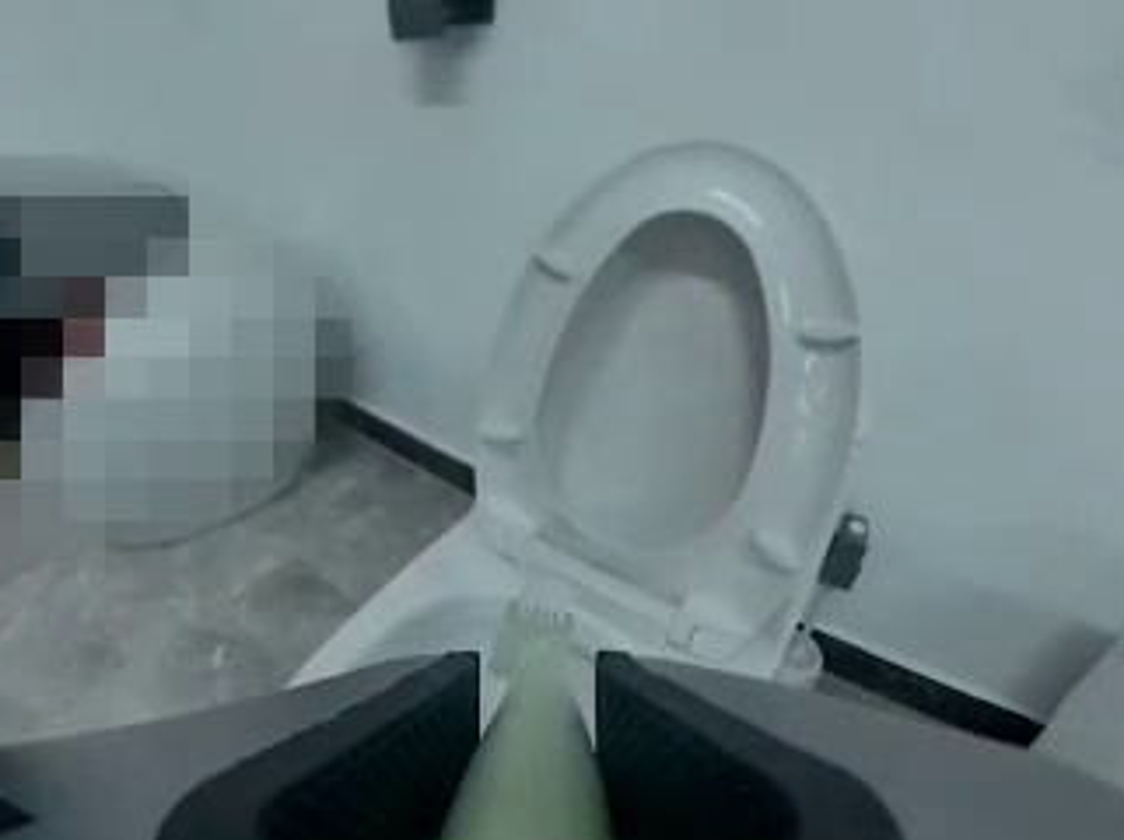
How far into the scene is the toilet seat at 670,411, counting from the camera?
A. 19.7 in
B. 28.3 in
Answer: A. 19.7 in
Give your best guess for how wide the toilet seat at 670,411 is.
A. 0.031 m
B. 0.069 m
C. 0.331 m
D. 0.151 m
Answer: C. 0.331 m
